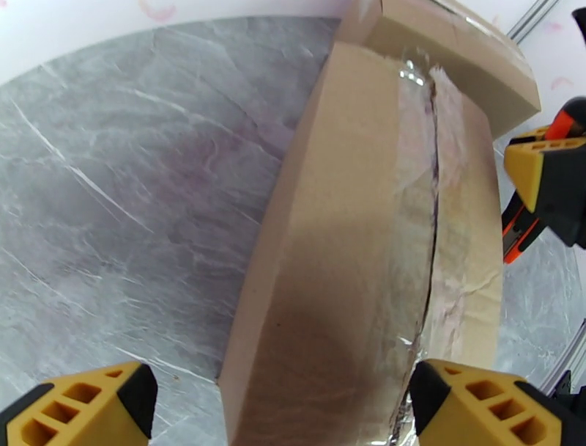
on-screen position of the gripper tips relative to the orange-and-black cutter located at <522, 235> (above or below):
below
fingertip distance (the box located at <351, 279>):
1.9 inches
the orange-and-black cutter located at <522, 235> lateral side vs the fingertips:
right
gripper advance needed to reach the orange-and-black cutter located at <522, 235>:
3.4 inches
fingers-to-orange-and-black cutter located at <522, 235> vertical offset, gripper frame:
up: 0.2 inches
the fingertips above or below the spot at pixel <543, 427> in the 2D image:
above
